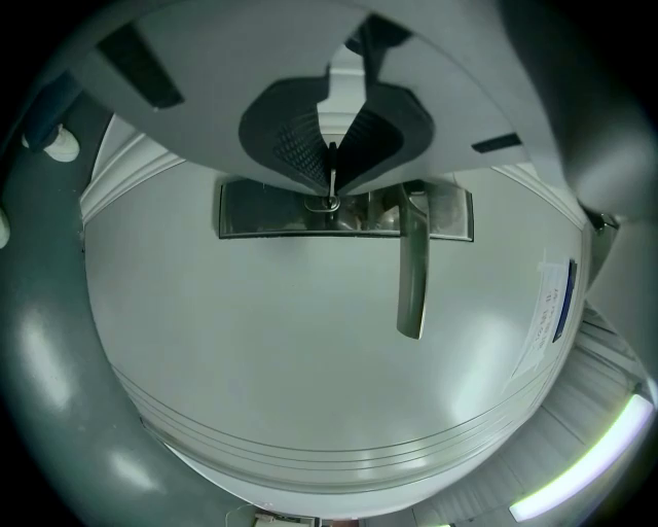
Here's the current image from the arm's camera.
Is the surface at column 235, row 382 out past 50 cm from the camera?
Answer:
no
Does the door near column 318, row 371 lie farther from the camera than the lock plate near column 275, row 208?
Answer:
yes
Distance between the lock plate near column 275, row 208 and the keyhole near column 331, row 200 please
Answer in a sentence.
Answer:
The distance of the lock plate near column 275, row 208 from the keyhole near column 331, row 200 is about 6 cm.
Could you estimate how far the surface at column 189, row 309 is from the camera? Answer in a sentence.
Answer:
Along the camera's viewing axis, the surface at column 189, row 309 is 18 cm out.
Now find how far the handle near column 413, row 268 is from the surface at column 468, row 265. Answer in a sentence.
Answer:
The estimated distance from the handle near column 413, row 268 to the surface at column 468, row 265 is 14 cm.
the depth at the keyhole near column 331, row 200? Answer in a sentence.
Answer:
In camera coordinates, the keyhole near column 331, row 200 has a depth of 16 cm.
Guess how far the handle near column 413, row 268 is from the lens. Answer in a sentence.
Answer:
Measured from the camera, the handle near column 413, row 268 is 11 cm away.
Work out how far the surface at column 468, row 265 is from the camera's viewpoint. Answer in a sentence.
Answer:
The range from the camera to the surface at column 468, row 265 is 17 cm.
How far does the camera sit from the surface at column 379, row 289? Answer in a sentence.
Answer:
Relative to the camera, the surface at column 379, row 289 sits at a depth of 18 cm.
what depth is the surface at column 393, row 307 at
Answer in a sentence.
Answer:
The camera's distance to the surface at column 393, row 307 comes out to 18 cm.
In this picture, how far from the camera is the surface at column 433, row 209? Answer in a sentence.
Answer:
From the lens, the surface at column 433, row 209 is about 16 cm away.
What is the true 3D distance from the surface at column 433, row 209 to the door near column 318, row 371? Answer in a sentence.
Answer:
The vector from the surface at column 433, row 209 to the door near column 318, row 371 has a length of 25 cm.
